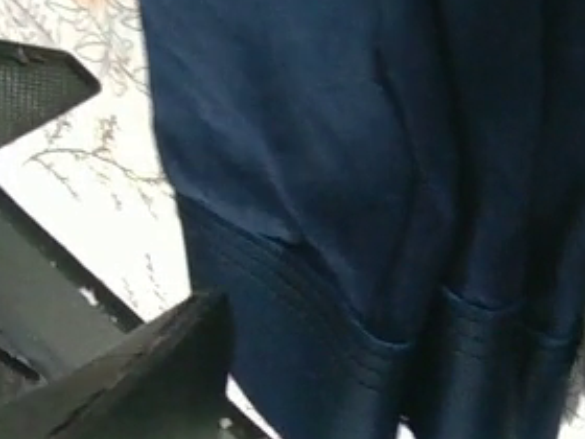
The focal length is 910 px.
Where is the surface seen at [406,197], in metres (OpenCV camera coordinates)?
(0.017, -0.003, 0.132)

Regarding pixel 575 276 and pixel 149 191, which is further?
pixel 149 191

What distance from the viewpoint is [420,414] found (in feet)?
0.505

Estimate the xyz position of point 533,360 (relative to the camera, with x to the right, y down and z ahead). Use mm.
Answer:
(39, 23, 142)

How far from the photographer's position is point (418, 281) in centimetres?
13.6

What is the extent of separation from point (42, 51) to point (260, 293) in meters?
0.085

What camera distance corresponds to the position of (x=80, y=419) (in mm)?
94

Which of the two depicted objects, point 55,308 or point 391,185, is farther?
point 55,308

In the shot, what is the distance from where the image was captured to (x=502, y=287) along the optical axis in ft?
0.438

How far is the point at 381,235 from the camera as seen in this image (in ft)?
0.448

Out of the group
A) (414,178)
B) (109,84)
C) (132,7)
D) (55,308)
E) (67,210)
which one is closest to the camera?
(414,178)

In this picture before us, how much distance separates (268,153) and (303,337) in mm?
33

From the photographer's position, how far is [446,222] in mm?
130

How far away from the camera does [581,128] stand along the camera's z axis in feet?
0.404

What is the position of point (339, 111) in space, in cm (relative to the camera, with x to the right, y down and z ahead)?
(0.7, -1.6, 13.3)

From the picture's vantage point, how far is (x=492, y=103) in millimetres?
121

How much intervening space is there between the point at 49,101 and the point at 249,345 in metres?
0.084

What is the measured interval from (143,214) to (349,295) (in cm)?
12.8

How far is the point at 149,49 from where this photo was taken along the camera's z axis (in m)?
0.167

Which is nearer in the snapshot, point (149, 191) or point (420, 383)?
point (420, 383)

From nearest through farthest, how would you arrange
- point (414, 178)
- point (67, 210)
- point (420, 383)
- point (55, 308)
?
point (414, 178), point (420, 383), point (67, 210), point (55, 308)

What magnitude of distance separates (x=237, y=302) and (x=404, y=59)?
0.226 ft
